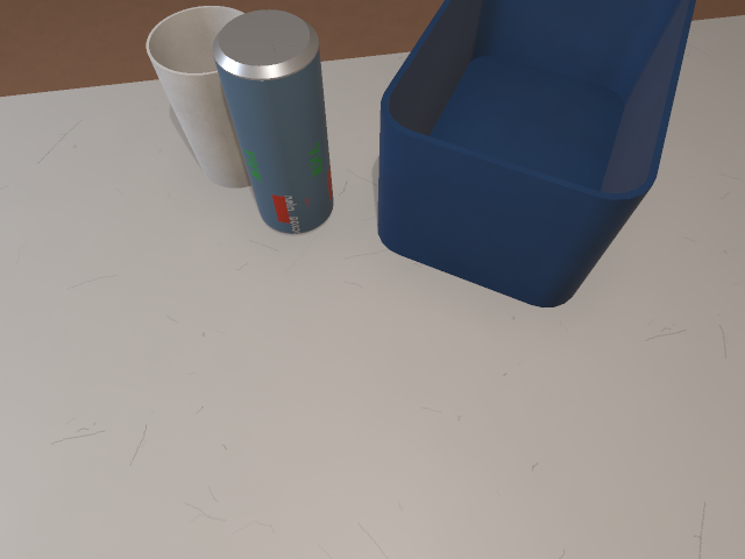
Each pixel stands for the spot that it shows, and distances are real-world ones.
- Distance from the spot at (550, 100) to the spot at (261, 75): 27 cm
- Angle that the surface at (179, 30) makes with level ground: 88 deg
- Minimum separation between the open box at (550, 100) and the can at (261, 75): 3 cm
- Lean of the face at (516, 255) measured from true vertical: 0 deg
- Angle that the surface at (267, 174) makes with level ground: 90 deg
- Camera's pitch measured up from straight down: 31 deg
